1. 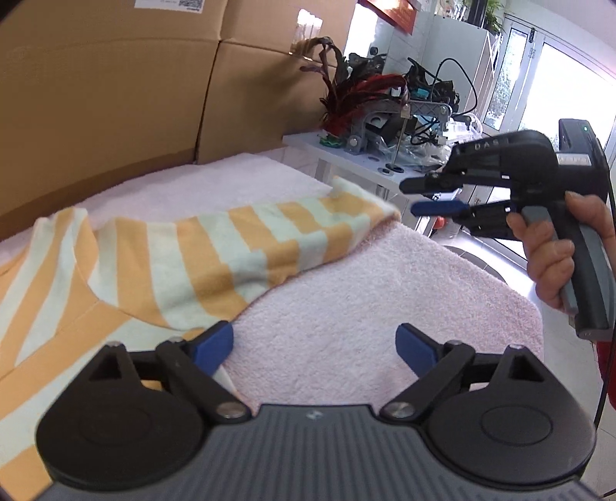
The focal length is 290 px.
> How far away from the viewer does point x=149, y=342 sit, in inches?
Approx. 5.4 in
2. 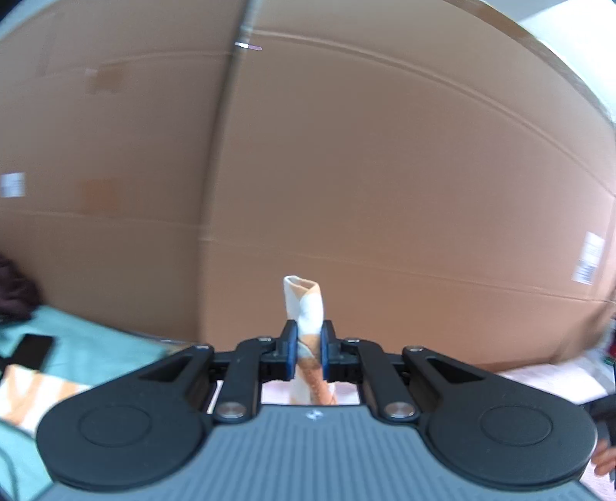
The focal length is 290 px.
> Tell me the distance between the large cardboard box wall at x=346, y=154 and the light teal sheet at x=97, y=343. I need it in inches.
Approx. 16.9 in
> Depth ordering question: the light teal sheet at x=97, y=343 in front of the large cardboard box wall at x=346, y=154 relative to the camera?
No
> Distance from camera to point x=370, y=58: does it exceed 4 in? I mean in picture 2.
Yes
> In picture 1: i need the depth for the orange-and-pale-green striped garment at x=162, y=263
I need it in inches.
Approx. 7.2 in
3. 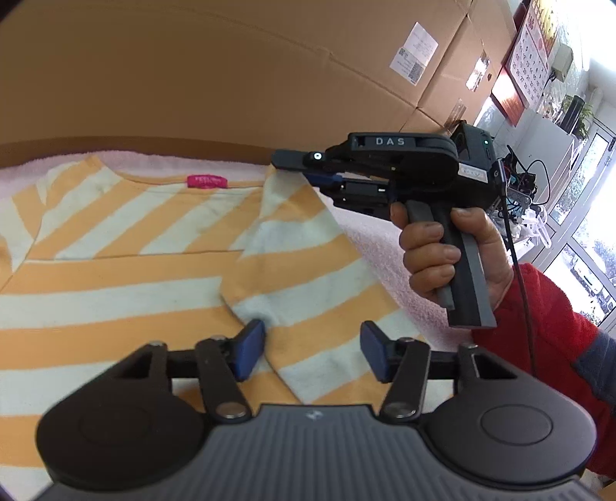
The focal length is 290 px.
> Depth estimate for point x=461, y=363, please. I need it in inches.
Approx. 3.0 in
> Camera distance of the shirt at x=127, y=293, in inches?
Approx. 5.5 in
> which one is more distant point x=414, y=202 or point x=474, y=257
Point x=414, y=202
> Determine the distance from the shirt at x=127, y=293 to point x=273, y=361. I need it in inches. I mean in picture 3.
Approx. 3.7 in
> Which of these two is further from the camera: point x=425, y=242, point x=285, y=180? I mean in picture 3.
Point x=285, y=180
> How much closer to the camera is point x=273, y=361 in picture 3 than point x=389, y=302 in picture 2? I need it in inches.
7.2 in
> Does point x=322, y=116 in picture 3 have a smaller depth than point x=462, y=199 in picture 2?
No
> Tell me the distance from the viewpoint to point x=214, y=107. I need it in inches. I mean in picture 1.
Approx. 12.2 in
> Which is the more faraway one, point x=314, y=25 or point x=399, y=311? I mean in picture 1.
Point x=314, y=25
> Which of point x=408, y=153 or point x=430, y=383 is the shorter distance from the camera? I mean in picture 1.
Point x=430, y=383
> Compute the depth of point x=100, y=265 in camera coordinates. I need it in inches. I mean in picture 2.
Approx. 12.7 in
